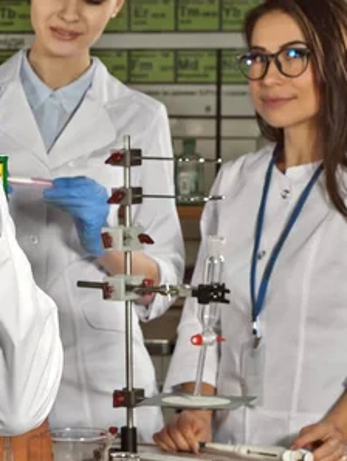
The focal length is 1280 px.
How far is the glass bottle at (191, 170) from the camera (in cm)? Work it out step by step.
Endpoints: (189, 136), (189, 197)
Actual span ≈ 20.4 cm
Apparent span = 197 − 136 = 61 px
Distance = focal length × actual span / apparent span = 1280 × 20.4 / 61 = 428.1 cm
